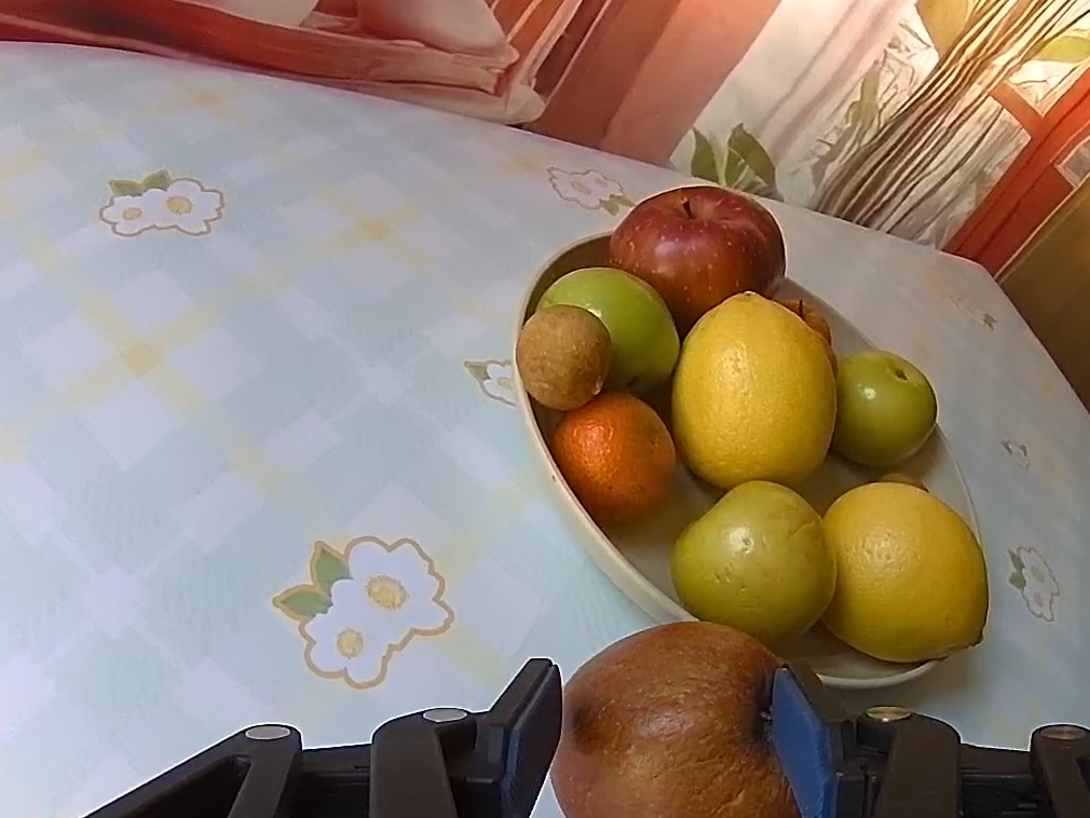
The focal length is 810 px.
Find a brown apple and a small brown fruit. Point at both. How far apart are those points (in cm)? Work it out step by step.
Brown apple: at (669, 763), depth: about 13.5 cm
Small brown fruit: at (563, 358), depth: about 21.2 cm
Gap in the image plane: about 8.7 cm
Depth gap = 21.2 - 13.5 = 7.7 cm
Distance = sqrt(gap in the image plane^2 + depth gap^2) = sqrt(8.7^2 + 7.7^2) = 11.6 cm
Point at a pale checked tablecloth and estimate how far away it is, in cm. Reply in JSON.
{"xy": [140, 407], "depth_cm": 18.5}
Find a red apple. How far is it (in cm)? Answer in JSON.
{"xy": [696, 250], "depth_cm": 26.2}
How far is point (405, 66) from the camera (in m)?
0.413
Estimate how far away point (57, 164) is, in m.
0.209
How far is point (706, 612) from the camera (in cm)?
21.7
